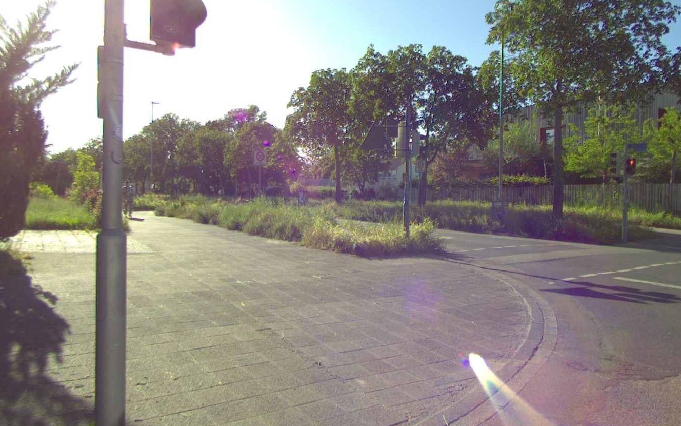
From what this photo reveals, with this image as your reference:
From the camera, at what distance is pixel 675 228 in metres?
22.8

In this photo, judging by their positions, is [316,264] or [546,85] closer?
[316,264]

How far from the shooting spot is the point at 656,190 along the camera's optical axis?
27274mm

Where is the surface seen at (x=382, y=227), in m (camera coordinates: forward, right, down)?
(13.66, 1.11, 0.37)

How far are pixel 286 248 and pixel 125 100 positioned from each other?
30.7 feet

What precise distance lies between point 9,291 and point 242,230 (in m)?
10.1

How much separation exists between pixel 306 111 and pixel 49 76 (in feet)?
89.3

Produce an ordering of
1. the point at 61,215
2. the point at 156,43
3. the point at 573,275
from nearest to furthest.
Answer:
the point at 156,43
the point at 573,275
the point at 61,215

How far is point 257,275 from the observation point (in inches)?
333

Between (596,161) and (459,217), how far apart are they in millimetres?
12463

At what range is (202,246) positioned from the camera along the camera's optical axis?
1178cm

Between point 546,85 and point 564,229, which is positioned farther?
point 546,85

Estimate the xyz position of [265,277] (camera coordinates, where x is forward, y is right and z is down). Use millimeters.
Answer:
(8217, -1221, 1007)

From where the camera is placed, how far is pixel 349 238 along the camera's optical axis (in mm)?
12367

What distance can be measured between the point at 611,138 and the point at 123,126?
32720mm

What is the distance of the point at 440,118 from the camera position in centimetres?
2708

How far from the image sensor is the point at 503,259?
11.5 m

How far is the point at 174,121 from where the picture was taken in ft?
255

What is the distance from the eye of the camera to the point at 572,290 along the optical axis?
8194 millimetres

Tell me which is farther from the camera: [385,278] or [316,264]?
[316,264]

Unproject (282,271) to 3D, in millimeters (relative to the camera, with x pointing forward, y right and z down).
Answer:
(8868, -1020, 978)

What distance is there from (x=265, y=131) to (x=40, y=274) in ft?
226

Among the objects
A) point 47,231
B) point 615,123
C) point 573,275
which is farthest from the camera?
point 615,123
